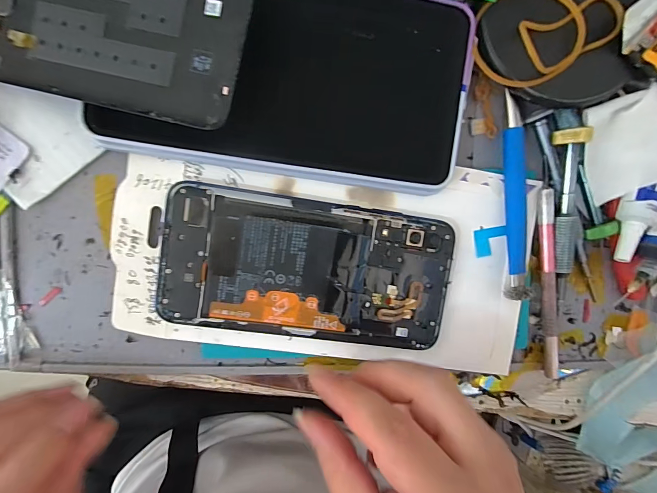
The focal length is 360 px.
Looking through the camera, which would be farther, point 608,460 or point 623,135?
point 608,460

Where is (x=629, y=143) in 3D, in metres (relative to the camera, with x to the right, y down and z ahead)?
(0.169, -0.057, 0.217)

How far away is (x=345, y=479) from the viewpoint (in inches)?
6.32

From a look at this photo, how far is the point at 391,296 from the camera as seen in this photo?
202 millimetres

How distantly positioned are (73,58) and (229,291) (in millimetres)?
129

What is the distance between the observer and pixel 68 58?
0.528 feet

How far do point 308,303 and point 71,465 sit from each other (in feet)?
0.430

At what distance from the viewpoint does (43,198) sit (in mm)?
177

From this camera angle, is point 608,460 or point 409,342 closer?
point 409,342

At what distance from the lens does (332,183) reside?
7.95 inches

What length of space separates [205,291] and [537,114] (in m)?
0.209

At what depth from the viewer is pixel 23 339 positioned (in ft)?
0.590

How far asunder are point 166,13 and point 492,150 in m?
0.185

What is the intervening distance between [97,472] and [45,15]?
17.61 inches

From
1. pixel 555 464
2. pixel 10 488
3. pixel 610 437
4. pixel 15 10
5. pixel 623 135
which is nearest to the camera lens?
pixel 10 488

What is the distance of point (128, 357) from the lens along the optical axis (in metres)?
0.190

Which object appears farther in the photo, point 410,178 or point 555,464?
point 555,464

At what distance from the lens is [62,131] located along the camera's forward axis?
6.95 inches

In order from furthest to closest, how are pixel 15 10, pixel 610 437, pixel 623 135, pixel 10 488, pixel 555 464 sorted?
1. pixel 555 464
2. pixel 610 437
3. pixel 623 135
4. pixel 15 10
5. pixel 10 488

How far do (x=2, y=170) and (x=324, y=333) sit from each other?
0.604 feet

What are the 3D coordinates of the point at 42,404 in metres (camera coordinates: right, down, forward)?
(-0.138, 0.076, 0.158)

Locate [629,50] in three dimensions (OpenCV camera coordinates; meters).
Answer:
(0.158, -0.102, 0.206)

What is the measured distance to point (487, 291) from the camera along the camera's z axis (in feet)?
0.721
